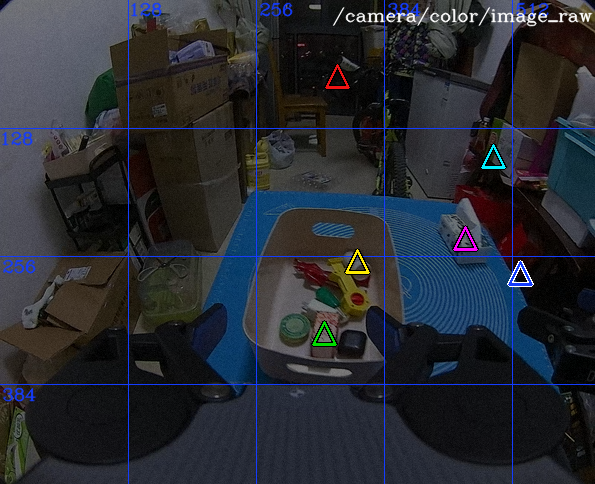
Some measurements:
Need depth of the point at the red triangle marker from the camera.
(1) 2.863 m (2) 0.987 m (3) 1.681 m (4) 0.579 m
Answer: (1)
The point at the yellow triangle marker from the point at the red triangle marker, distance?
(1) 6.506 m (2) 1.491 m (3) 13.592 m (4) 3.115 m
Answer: (4)
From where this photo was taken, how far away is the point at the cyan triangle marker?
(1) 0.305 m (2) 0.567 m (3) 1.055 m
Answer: (3)
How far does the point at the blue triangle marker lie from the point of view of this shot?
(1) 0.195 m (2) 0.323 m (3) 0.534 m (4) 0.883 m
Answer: (4)
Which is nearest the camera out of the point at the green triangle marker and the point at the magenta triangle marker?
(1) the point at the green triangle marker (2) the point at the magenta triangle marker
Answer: (1)
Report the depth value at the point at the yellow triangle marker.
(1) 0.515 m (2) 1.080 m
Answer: (1)
